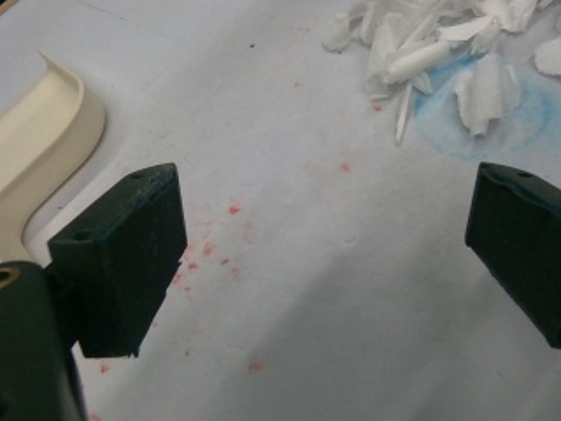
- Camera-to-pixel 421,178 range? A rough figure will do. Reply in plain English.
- Somewhere near 128 mm.
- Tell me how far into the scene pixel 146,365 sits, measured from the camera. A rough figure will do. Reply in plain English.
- It's roughly 131 mm from the lens.
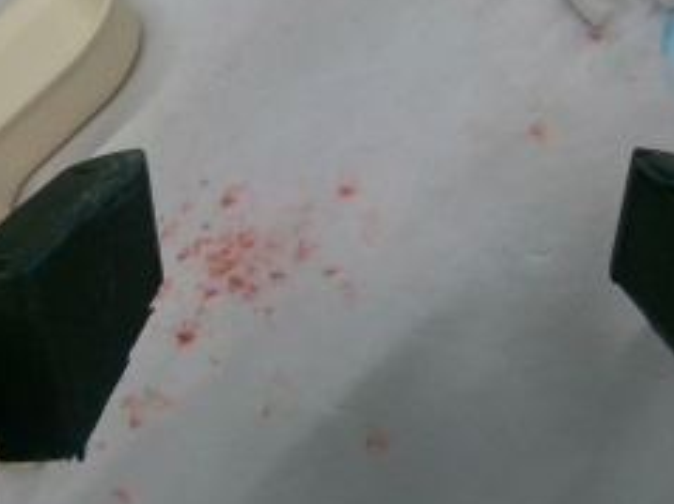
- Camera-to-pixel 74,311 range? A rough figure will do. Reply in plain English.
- Somewhere near 77 mm.
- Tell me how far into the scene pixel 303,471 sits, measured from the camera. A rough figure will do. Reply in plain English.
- It's roughly 122 mm from the lens.
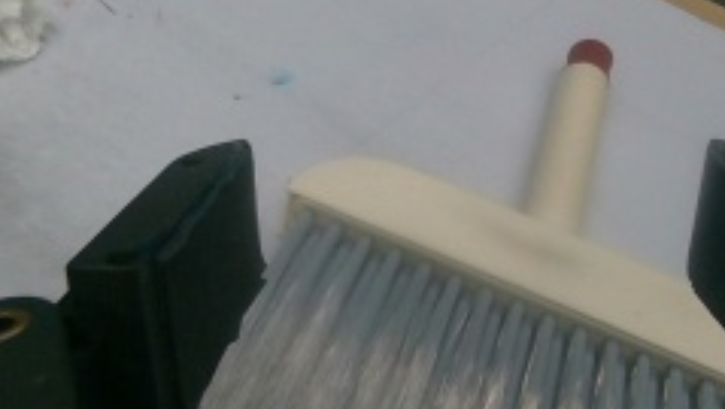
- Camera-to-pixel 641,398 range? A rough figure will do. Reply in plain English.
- Somewhere near 182 mm.
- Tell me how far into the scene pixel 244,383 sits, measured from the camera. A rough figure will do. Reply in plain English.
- It's roughly 173 mm from the lens.
